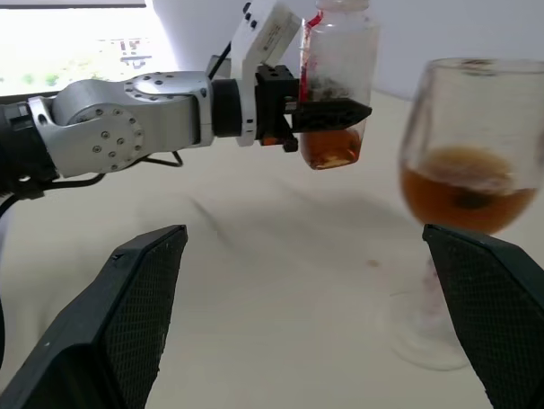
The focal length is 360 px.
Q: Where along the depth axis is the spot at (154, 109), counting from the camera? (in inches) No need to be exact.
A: 10 inches
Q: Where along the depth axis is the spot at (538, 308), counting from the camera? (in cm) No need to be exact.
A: 6 centimeters
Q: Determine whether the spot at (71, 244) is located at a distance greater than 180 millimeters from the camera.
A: Yep
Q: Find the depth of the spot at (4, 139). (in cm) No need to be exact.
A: 23 centimeters
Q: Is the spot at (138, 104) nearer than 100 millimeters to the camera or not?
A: Nope
